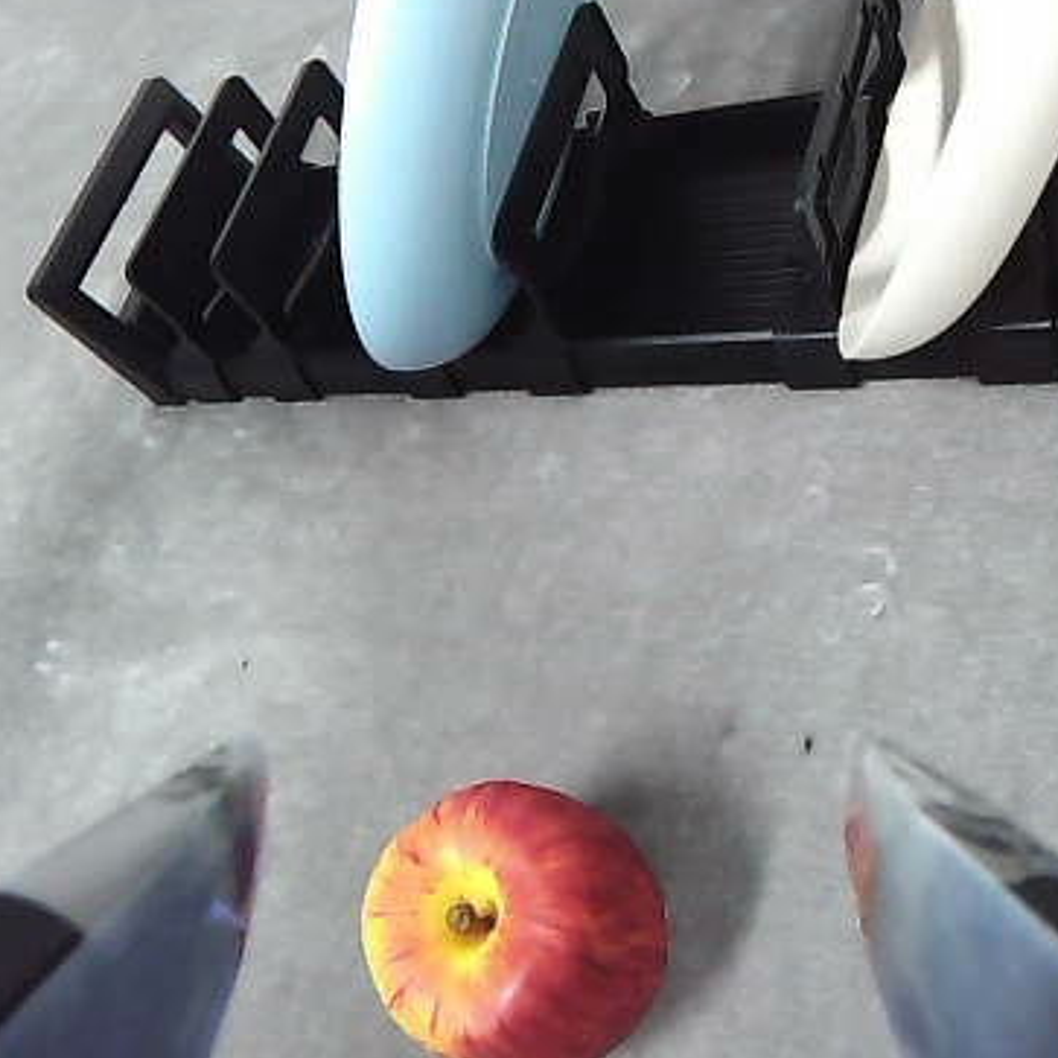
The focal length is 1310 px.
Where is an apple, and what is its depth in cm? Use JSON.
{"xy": [514, 913], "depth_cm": 30.5}
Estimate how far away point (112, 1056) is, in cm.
9.5
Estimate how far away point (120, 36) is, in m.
0.79
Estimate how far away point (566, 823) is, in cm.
31.8
